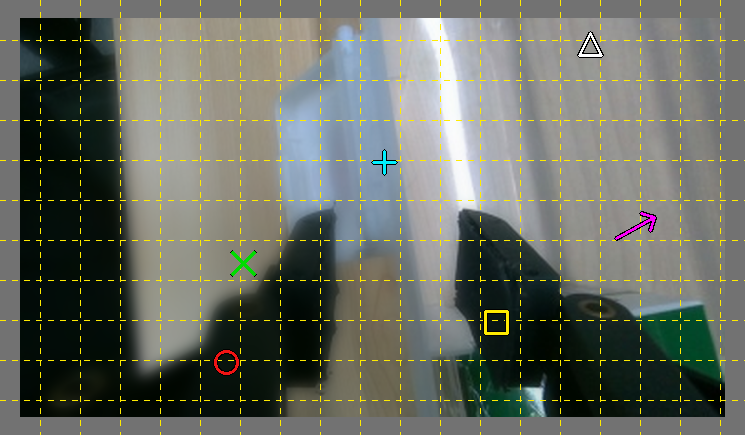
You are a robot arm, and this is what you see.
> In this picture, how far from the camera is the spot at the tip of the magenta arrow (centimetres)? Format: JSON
{"estimate_cm": 20.1}
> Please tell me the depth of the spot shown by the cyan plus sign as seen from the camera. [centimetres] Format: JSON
{"estimate_cm": 10.9}
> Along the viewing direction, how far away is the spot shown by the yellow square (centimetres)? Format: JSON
{"estimate_cm": 7.9}
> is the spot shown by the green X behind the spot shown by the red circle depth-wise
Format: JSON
{"estimate": true}
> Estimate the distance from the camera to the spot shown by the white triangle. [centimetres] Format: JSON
{"estimate_cm": 21.2}
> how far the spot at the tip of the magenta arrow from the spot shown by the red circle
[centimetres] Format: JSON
{"estimate_cm": 21.7}
